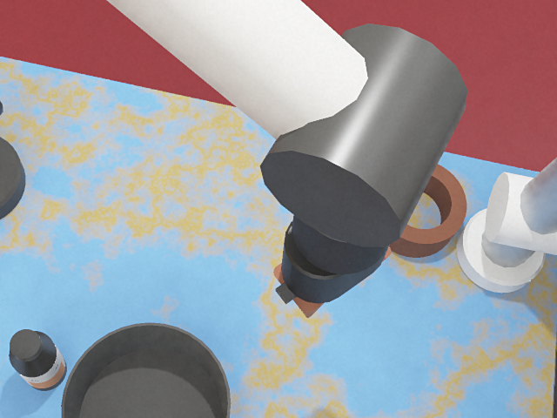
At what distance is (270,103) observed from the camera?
0.431 meters

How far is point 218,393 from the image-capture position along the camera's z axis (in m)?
0.915

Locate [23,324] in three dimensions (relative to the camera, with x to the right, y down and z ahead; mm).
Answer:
(-295, 133, 933)

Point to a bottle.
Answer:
(36, 360)

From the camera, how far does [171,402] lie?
908mm

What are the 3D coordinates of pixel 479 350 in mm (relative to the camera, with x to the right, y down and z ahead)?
(242, 170, 970)

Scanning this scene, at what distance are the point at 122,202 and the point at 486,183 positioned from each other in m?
0.473

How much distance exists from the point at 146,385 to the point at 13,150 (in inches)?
12.99

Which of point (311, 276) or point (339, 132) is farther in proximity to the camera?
point (311, 276)

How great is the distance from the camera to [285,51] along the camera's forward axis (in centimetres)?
41.9

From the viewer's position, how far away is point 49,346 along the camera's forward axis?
0.832 m

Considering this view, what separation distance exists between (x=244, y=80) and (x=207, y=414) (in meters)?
0.571

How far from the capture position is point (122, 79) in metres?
2.139

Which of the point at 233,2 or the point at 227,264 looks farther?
the point at 227,264

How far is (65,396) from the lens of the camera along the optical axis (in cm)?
81.3

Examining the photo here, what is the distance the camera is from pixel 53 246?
3.196 ft

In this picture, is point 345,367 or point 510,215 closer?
point 510,215

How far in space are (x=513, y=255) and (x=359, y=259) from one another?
0.448 metres
